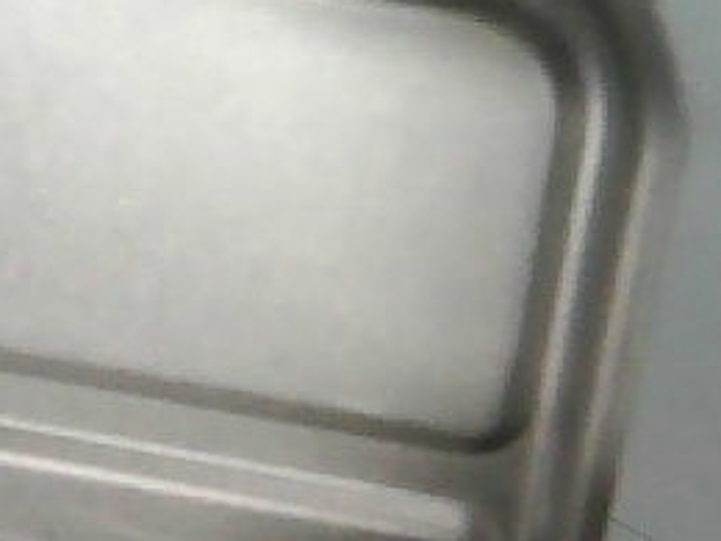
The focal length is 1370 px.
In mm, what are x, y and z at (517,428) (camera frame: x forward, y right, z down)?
(121, 14, 14)

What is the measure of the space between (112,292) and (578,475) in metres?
0.044

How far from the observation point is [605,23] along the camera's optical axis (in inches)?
4.38

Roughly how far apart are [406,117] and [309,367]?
0.023m

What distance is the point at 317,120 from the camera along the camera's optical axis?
117mm

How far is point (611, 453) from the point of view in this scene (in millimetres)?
113

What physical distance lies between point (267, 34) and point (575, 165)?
0.093ft

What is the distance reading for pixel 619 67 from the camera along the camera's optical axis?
11.3 cm

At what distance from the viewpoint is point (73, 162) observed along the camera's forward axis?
12.4cm

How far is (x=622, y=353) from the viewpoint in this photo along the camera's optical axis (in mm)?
115

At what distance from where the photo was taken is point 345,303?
0.394 ft

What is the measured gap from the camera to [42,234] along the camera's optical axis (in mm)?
126

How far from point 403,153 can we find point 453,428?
0.025m

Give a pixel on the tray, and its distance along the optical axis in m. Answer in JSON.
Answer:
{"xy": [48, 362], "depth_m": 0.126}

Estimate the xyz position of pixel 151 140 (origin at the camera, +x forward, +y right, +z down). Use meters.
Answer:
(0.123, -0.018, -0.011)
